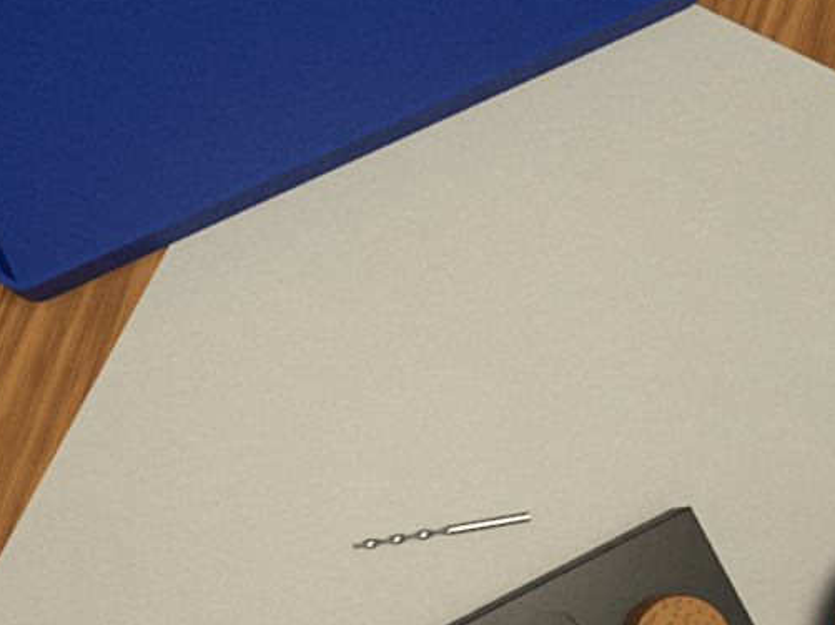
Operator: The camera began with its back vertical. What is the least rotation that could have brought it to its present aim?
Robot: 79 deg
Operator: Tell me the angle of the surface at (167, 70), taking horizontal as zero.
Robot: 0 deg
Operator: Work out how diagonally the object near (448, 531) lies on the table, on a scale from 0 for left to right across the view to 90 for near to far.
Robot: 10 deg
